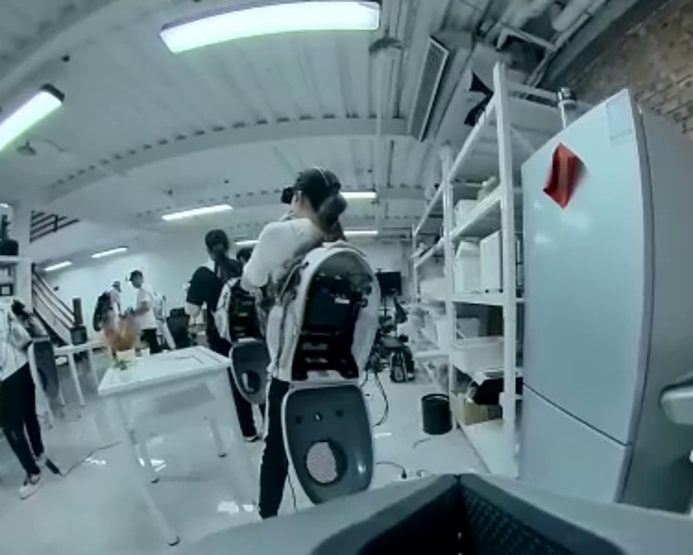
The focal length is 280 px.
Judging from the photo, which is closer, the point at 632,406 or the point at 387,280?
the point at 632,406

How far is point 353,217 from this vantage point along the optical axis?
4171 mm

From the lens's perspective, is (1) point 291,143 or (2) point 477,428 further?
(1) point 291,143

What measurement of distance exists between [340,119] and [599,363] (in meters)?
3.166

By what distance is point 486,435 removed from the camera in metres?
1.274

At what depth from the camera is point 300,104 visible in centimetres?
273.3

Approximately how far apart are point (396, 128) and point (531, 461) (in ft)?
10.110

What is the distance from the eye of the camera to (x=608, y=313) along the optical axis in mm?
438

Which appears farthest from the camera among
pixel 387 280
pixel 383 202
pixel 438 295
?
pixel 387 280

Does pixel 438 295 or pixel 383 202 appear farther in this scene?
pixel 383 202

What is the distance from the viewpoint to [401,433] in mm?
1798

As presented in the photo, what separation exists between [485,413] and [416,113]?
2467mm

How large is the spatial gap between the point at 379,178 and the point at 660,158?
3.776 m

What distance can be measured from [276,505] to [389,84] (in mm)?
3002

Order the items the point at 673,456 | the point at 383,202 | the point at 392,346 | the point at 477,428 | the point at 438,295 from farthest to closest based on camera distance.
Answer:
the point at 383,202 → the point at 392,346 → the point at 438,295 → the point at 477,428 → the point at 673,456

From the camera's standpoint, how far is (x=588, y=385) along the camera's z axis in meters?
0.481

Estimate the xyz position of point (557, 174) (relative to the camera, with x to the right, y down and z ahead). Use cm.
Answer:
(55.1, -32.0, 62.0)

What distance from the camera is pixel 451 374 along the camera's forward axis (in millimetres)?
1754

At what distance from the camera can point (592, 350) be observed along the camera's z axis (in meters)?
0.482

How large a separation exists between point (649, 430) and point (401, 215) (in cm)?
392.6

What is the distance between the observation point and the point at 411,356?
3080 millimetres

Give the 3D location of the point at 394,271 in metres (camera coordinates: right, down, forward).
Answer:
(0.781, -0.119, 4.680)

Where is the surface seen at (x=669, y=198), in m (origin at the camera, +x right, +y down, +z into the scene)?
(0.677, -0.230, 0.348)
